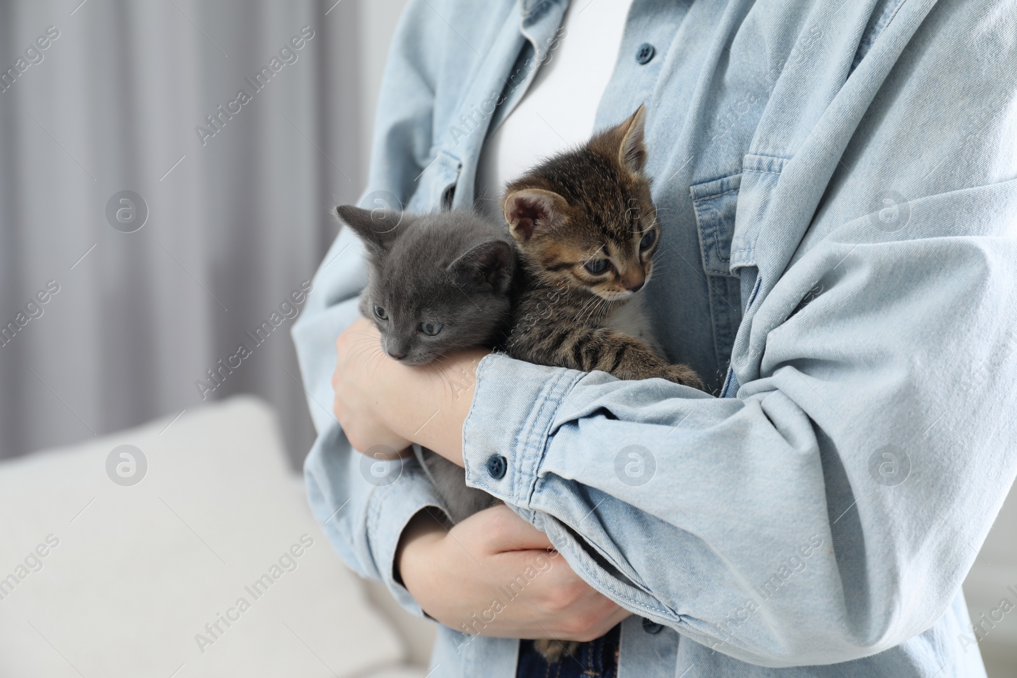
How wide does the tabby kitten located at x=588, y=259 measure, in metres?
Width-wise, the tabby kitten located at x=588, y=259 comes in at 0.09 m.
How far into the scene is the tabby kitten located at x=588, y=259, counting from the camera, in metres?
Measured from the camera, the tabby kitten located at x=588, y=259 is 0.56 m away.
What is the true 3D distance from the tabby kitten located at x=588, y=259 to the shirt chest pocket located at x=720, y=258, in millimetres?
Straight-line distance, the tabby kitten located at x=588, y=259 to the shirt chest pocket located at x=720, y=258: 106 mm.
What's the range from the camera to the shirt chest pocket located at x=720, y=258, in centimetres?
Measured from the camera, the shirt chest pocket located at x=720, y=258 is 48 cm away.
